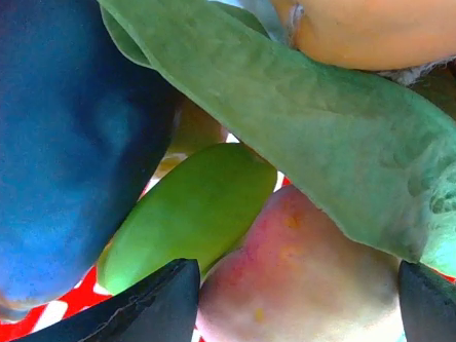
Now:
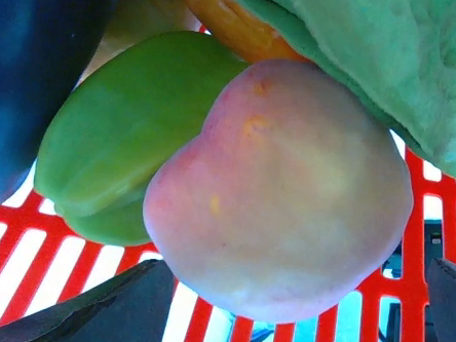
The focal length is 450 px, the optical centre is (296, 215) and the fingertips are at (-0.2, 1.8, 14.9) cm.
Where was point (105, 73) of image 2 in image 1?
[160, 188]
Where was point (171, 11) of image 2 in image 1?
[211, 128]
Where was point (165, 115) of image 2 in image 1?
[205, 219]
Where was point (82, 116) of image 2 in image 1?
[141, 226]
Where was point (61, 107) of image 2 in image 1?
[123, 222]
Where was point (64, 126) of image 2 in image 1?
[127, 235]
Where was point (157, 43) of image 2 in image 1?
[201, 158]
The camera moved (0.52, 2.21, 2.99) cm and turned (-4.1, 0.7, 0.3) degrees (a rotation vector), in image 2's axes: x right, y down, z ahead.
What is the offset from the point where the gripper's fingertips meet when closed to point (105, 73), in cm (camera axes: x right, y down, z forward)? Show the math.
In image 1: (160, 188)
Lens distortion: small
Without the rotation = (160, 188) rotated by (4.1, -0.7, -0.3) degrees = (153, 156)
Shift in y = 156 - 73 = 83 px
Pixels from centre = 156 - 215 = -59 px
Depth = (focal length · move down - pixels from centre · move ahead) / shift = (450 · 2.21 - (-59) · 2.99) / 83 = (994.5 - (-176.41)) / 83 = 1170.91 / 83 = 14.1 cm
Right of the camera = (x - centre x) · depth / focal length = (105 - 296) · 14.1 / 450 = -6.0 cm
Down from the camera = (y - centre y) · depth / focal length = (73 - 215) · 14.1 / 450 = -4.4 cm
Offset = (right, down, depth) - fingertips = (-6.0, -4.4, 14.1) - (-0.2, 1.8, 14.9) = (-5.8, -6.2, -0.8) cm
Would closing now pinch that exact spot? no
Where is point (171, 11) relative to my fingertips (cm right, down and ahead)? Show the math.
In image 1: (211, 128)
Lens distortion: small
Without the rotation = (211, 128) rotated by (4.1, -0.7, -0.3) degrees = (203, 94)
Shift in y = 94 - 11 = 83 px
Pixels from centre = 94 - 215 = -121 px
Depth = (focal length · move down - pixels from centre · move ahead) / shift = (450 · 2.21 - (-121) · 2.99) / 83 = (994.5 - (-361.79)) / 83 = 1356.29 / 83 = 16.3 cm
Right of the camera = (x - centre x) · depth / focal length = (171 - 296) · 16.3 / 450 = -4.5 cm
Down from the camera = (y - centre y) · depth / focal length = (11 - 215) · 16.3 / 450 = -7.4 cm
Offset = (right, down, depth) - fingertips = (-4.5, -7.4, 16.3) - (-0.2, 1.8, 14.9) = (-4.3, -9.2, 1.4) cm
Would closing now pinch that exact spot? no
